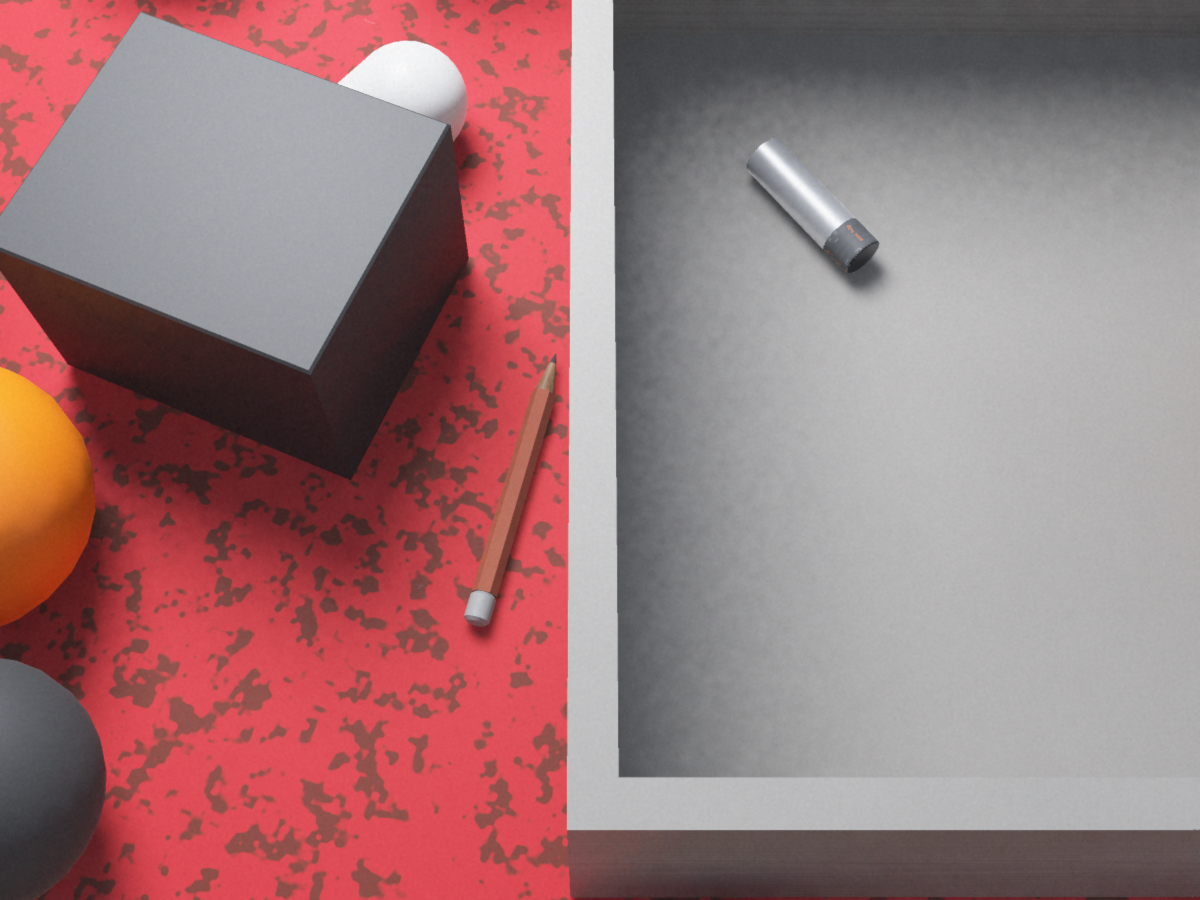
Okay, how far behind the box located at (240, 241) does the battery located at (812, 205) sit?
~75 mm
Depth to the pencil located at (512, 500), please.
~434 mm
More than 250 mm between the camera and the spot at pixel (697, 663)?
Yes
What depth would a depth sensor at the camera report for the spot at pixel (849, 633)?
~423 mm
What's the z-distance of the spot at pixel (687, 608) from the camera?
~425 mm
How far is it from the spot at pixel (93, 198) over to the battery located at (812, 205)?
~218 mm
